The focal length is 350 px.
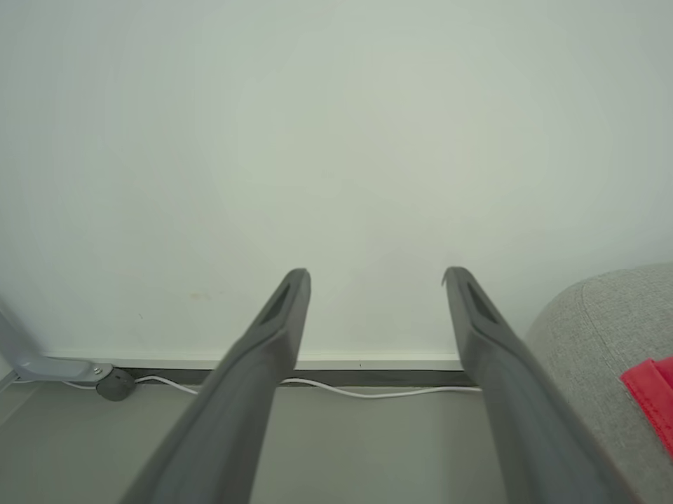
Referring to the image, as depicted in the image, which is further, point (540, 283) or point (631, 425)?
point (540, 283)

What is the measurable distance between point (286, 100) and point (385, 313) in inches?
12.34

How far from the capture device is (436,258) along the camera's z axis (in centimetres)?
44.5

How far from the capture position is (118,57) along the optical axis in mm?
384

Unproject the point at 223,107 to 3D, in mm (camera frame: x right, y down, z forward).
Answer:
(-124, -161, 393)

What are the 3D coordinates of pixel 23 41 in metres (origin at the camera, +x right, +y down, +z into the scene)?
(-0.349, -0.235, 0.393)

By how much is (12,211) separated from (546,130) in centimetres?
71.1

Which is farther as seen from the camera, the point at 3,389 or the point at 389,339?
the point at 3,389

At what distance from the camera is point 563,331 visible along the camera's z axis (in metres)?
0.25

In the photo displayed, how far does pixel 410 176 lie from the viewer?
0.40 m

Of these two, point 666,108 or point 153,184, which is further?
point 153,184

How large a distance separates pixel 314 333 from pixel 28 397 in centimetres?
57.9

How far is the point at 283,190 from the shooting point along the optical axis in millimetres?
434

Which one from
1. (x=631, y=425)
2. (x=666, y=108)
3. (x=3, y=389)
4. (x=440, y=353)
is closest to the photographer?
(x=631, y=425)

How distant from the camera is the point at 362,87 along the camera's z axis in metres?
0.36

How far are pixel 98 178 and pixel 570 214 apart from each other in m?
0.59

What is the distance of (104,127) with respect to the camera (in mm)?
431

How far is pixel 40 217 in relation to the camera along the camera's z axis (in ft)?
1.70

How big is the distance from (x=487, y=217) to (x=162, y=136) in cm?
40.0

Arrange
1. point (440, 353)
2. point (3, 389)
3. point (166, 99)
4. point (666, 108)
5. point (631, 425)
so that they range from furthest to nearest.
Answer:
point (3, 389) > point (440, 353) > point (166, 99) > point (666, 108) > point (631, 425)

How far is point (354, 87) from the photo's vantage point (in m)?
0.36

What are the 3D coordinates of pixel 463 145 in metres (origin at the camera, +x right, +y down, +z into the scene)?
(0.138, -0.116, 0.366)

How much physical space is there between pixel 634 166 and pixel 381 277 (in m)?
0.32
